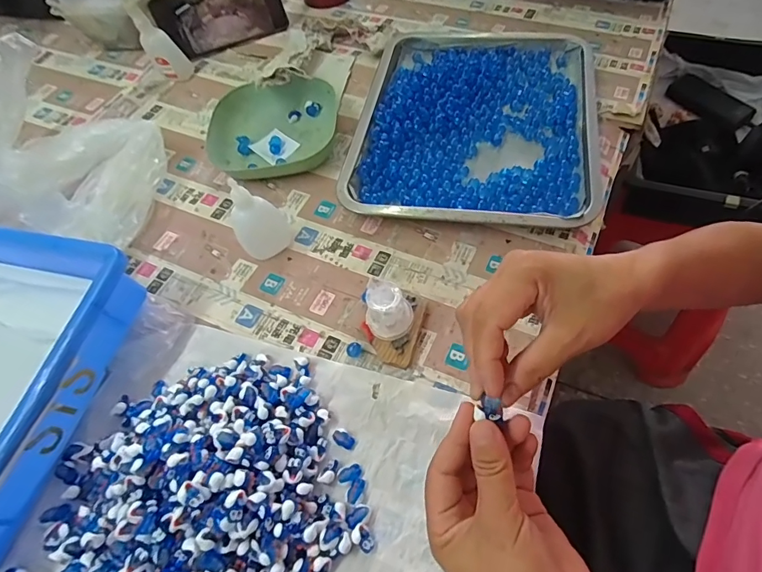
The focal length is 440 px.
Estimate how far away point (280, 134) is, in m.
0.489
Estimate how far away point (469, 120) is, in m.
0.499
